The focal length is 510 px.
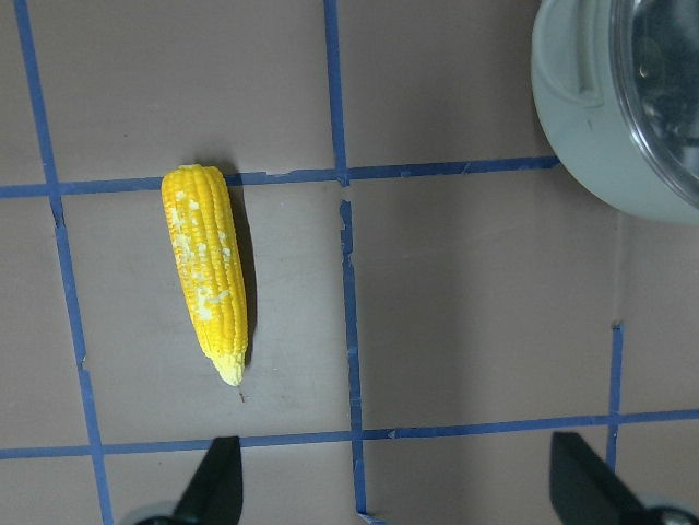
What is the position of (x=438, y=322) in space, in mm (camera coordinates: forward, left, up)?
(450, -76, -51)

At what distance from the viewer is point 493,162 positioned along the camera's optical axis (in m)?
0.423

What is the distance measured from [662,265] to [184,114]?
0.427m

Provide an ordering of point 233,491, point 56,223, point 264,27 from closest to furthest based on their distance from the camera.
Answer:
1. point 233,491
2. point 264,27
3. point 56,223

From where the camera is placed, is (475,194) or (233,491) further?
(475,194)

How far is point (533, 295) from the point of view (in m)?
0.447

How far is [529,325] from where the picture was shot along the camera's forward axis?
453 millimetres

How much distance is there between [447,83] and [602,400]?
319 millimetres

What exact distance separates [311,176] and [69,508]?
39.0 centimetres

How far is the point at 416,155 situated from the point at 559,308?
187 millimetres

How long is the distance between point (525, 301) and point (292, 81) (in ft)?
0.896

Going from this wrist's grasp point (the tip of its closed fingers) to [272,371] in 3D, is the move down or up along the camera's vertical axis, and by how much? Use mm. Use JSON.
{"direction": "down", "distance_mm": 39}

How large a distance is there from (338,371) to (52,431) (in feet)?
0.879

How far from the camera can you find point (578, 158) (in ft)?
1.173

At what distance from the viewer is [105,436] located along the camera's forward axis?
46.6 centimetres

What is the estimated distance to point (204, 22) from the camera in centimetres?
39.6

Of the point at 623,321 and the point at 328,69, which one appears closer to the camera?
the point at 328,69

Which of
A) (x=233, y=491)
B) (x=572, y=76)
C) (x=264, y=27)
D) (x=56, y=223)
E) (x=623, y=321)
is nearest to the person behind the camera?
(x=233, y=491)

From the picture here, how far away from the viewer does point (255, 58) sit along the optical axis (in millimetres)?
402

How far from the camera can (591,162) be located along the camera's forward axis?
1.137ft

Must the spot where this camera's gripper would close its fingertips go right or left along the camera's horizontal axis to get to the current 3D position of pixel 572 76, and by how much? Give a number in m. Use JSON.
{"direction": "right", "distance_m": 0.121}

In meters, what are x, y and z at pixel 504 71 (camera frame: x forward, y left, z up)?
(0.408, -0.122, 0.155)

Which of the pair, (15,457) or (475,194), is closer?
(475,194)

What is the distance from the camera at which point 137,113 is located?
40.9cm

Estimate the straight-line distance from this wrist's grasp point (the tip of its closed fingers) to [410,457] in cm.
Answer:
34.3

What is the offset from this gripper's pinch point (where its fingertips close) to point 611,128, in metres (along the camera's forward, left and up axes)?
(0.139, -0.140, 0.138)

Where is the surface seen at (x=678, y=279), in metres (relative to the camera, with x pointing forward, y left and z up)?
(0.447, -0.288, -0.013)
